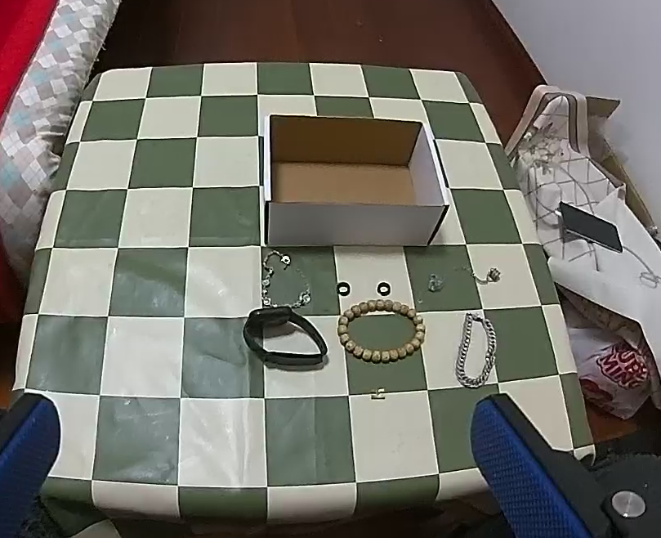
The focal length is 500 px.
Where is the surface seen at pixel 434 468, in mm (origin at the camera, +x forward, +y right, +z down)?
(426, 98, 181)

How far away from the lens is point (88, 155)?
0.556 meters

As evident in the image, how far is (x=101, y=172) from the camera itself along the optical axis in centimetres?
54.5

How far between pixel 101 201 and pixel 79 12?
0.454 m

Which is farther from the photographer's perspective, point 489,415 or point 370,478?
point 370,478

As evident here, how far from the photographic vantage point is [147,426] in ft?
1.341

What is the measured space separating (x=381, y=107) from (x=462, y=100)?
13.4 centimetres

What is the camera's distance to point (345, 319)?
485 millimetres

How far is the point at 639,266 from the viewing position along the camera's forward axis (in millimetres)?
871

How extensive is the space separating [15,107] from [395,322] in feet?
1.822

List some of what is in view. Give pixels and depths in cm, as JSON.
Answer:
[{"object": "phone", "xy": [593, 226], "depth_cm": 92.9}, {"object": "pendant", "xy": [493, 276], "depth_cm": 53.8}, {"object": "table", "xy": [127, 267], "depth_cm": 48.7}]

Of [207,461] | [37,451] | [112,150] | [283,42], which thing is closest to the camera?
[37,451]

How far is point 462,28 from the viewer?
1.644m

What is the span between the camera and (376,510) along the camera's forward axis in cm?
41.6

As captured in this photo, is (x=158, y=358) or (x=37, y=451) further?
(x=158, y=358)

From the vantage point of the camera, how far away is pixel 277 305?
489mm

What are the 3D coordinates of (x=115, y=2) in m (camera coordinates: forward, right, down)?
(0.818, -0.409, -0.525)

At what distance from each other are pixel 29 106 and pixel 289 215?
40.9 cm
